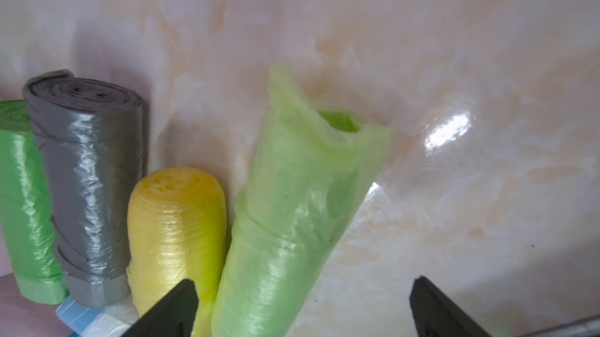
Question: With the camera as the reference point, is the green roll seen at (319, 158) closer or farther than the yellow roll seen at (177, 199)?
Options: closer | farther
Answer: closer

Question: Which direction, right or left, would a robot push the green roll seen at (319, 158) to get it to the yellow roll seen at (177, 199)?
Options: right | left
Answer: left

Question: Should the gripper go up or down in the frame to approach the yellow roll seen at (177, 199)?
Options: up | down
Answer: up

